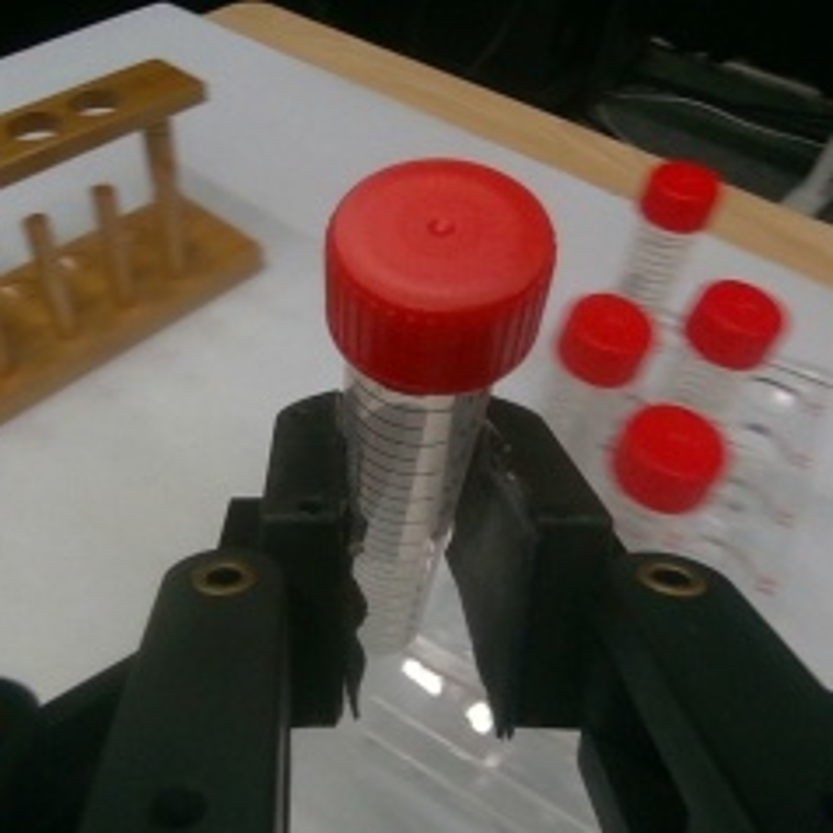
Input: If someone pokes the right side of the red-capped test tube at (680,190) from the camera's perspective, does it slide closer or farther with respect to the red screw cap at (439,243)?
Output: closer
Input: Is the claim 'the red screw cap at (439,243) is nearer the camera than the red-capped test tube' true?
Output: yes
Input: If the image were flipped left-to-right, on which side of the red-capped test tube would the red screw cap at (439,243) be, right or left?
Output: right
